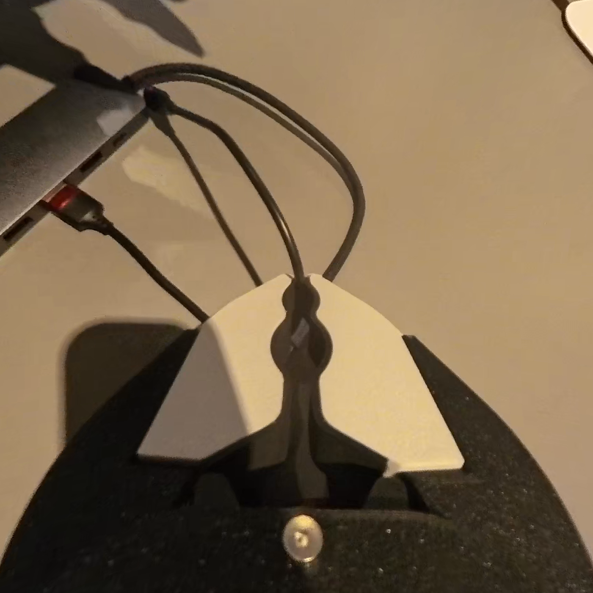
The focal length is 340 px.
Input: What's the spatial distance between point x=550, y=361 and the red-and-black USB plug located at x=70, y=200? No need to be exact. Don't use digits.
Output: Ten inches.
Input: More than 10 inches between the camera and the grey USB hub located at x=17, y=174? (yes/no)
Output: No.
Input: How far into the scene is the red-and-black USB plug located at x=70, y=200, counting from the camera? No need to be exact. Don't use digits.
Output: Six inches.
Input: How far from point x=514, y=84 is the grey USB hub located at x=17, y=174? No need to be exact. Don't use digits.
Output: Twelve inches.
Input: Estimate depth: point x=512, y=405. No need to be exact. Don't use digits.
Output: Seven inches.
